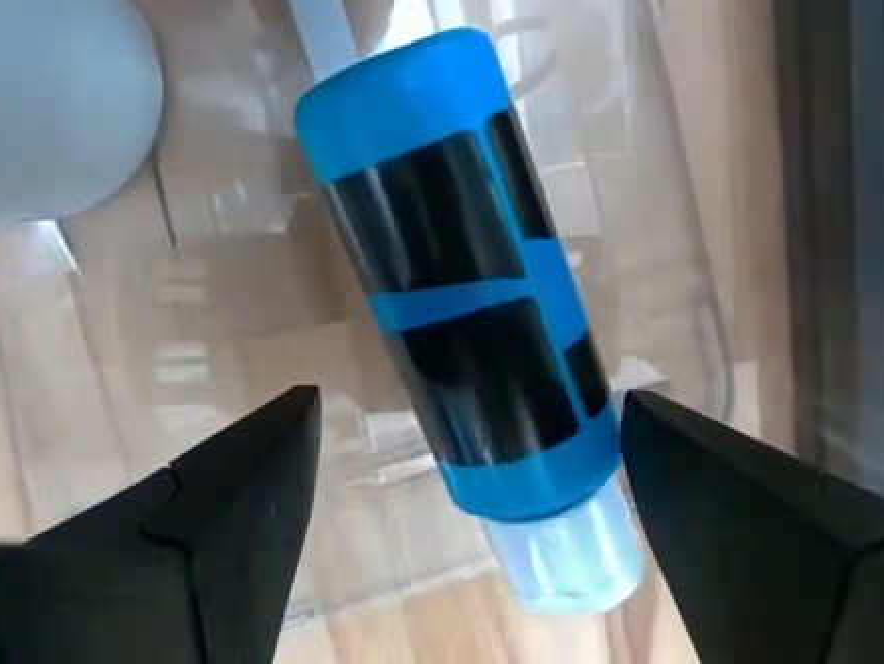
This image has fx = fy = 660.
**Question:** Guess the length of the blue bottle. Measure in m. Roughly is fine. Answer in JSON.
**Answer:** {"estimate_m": 0.09}

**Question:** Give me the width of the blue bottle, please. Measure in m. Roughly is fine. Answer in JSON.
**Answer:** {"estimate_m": 0.03}

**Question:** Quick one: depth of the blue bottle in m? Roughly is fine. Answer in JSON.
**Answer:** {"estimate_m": 0.09}

